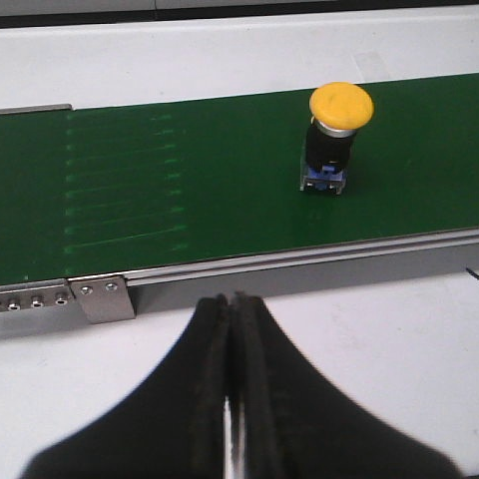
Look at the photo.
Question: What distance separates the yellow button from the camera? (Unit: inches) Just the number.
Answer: 11.8

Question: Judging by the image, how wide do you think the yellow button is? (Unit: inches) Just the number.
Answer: 1.5

